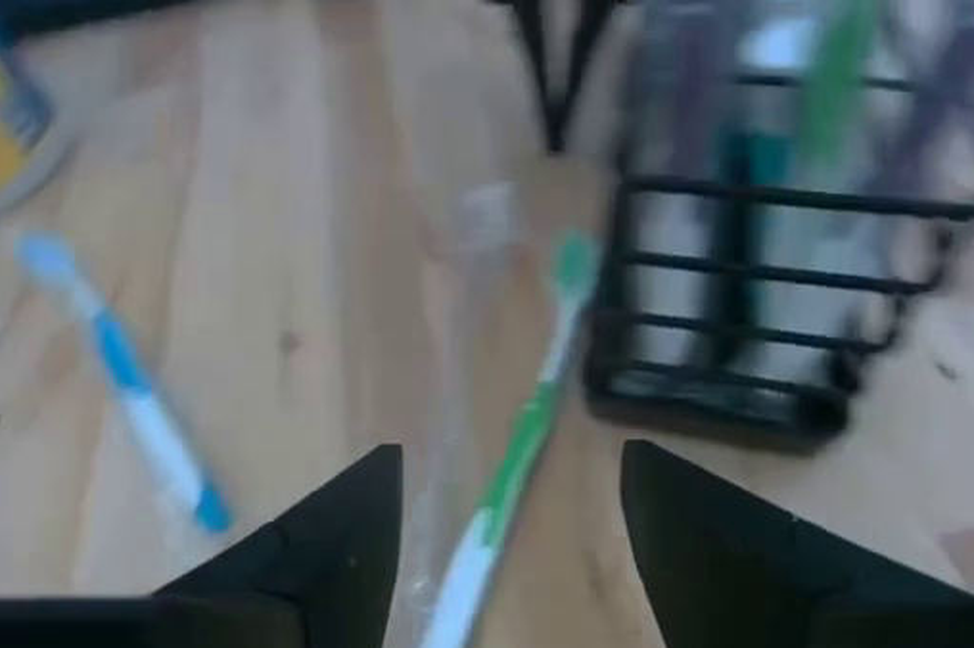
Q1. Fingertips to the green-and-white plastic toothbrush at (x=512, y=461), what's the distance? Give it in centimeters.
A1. It's 9.4 cm.

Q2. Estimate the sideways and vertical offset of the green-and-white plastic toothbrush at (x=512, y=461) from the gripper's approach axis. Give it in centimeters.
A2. It's 0.6 cm to the right and 4.7 cm down in the gripper's frame.

